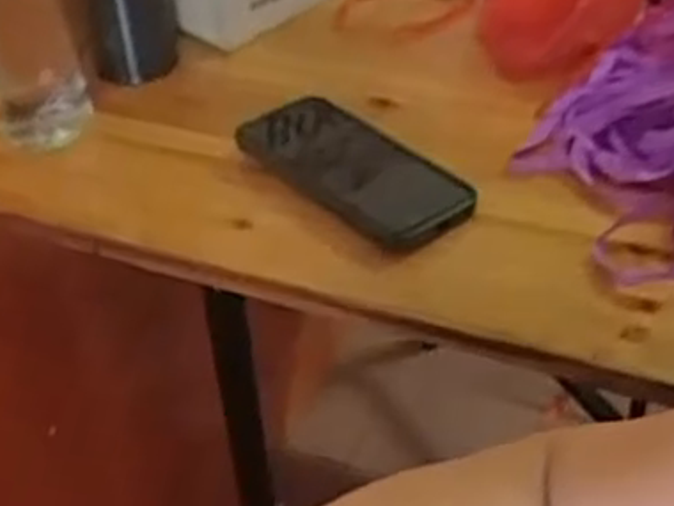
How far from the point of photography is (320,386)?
1.59 m

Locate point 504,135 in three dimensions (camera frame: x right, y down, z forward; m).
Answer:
(0.121, -0.084, 0.838)

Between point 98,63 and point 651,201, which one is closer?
point 651,201

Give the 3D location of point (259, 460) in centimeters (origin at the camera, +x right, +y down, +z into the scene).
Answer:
(-7.2, 19.4, 106.5)

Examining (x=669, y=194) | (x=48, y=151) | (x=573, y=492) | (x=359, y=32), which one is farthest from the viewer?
(x=359, y=32)

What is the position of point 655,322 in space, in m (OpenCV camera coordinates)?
(0.177, 0.039, 0.643)

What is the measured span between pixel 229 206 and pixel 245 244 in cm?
3.5

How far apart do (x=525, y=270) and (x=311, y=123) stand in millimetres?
387

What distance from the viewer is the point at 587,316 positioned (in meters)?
0.65

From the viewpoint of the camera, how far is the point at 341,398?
1.62 meters

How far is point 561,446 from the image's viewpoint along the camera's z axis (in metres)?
0.40

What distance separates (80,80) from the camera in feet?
2.76

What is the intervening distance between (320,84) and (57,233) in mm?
236

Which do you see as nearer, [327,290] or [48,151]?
[327,290]

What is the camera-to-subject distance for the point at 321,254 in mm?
693

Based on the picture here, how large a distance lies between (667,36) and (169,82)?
1.182 feet

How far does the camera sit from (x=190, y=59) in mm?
896

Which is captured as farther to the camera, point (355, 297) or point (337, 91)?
point (337, 91)

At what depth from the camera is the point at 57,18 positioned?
81.8 centimetres

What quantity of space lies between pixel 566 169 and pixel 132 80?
347 millimetres

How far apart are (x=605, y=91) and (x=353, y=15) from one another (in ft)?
0.77

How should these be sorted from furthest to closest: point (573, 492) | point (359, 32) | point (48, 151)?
1. point (359, 32)
2. point (48, 151)
3. point (573, 492)

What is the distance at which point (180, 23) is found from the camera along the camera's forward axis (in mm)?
913
